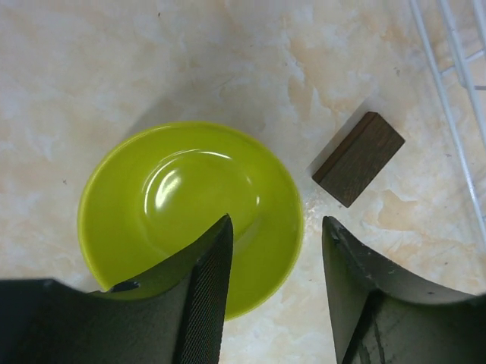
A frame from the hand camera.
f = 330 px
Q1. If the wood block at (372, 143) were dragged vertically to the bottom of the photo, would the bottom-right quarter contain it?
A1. yes

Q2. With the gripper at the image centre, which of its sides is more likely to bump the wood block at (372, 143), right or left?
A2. right

